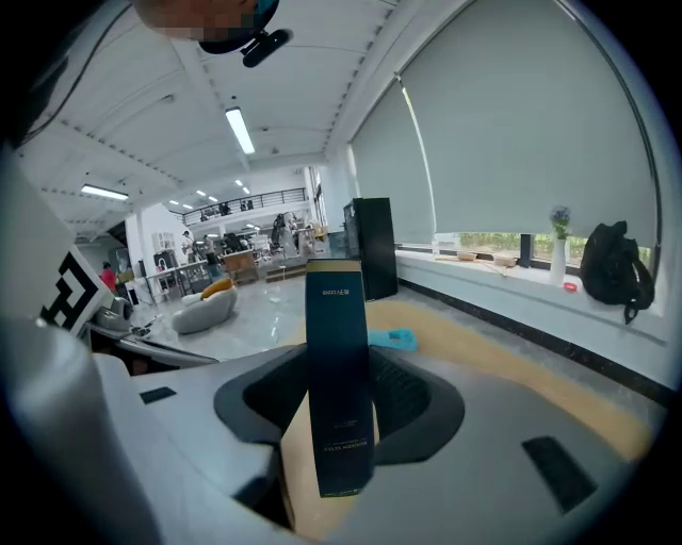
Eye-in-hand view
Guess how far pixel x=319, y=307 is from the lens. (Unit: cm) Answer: 10.6 cm
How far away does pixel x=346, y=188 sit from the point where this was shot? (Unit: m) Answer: 2.917 m
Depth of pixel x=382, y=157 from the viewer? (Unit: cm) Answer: 192.7 cm
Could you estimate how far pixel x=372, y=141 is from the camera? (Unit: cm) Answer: 199.8 cm
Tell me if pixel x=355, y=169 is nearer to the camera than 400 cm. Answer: yes
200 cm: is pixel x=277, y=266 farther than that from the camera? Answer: yes
